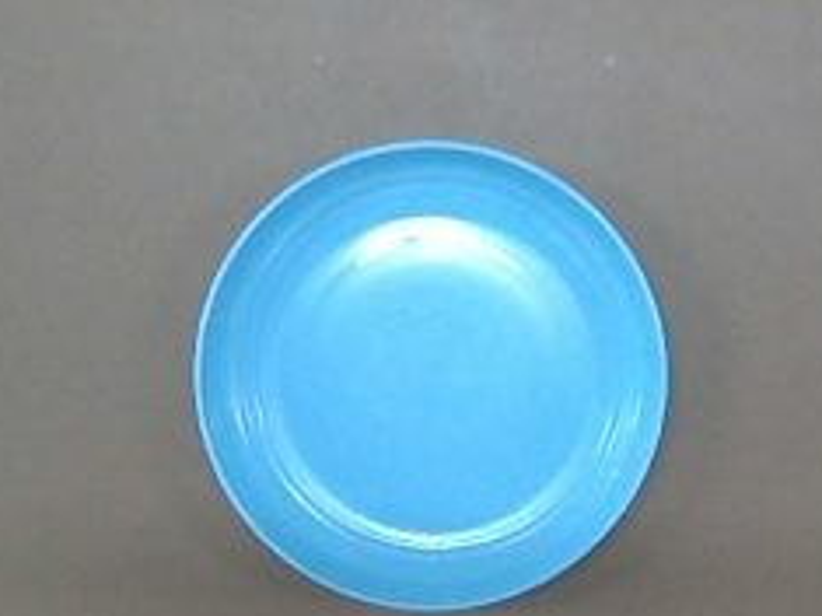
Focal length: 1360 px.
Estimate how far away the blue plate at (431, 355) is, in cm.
57.1
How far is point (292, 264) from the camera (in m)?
0.578
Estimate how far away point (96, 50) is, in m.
0.582
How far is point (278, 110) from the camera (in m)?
0.586
